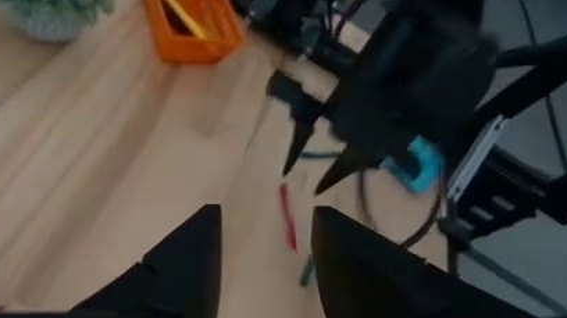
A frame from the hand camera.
Operator: How far is the spot at [225, 138] from where the picture was taken, in meters?
Robot: 0.576
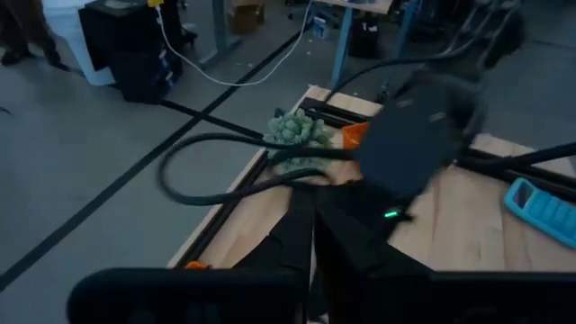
Operator: How far is the spot at [382, 217] from where the picture was taken, in meters?
Robot: 0.268
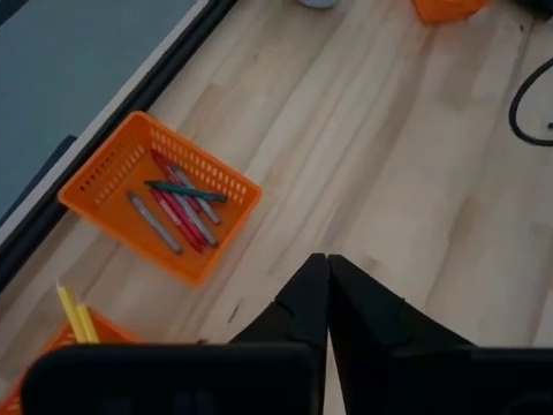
Operator: How far is the spot at [21, 102] from where the picture was taken, in meters?
Robot: 1.269
